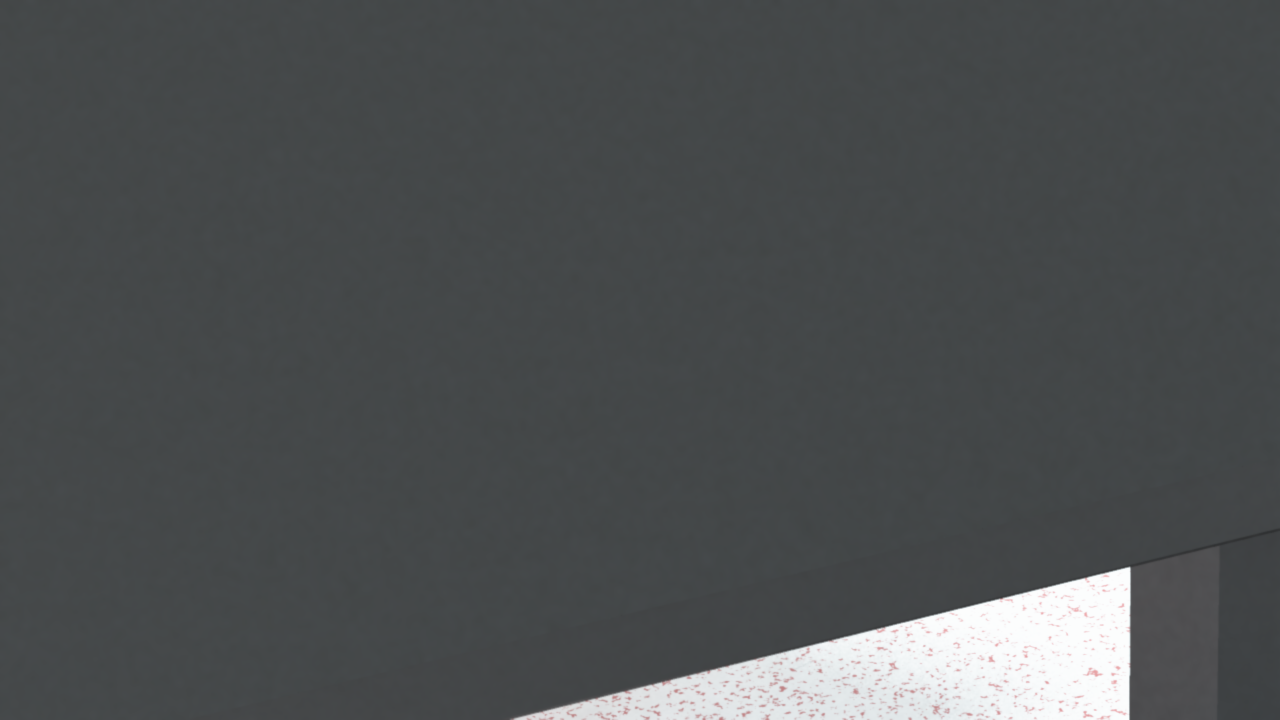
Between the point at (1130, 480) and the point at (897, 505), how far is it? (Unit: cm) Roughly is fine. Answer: ~3cm
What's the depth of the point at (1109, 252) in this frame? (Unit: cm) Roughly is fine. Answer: ~70cm
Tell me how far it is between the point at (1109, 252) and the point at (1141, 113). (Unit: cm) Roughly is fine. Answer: ~2cm
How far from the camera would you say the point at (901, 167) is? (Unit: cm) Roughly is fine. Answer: ~68cm
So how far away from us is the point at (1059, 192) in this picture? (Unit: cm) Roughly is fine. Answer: ~69cm
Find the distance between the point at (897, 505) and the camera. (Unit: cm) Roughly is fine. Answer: ~70cm
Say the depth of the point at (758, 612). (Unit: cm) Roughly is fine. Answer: ~70cm
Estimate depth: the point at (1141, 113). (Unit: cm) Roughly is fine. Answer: ~69cm
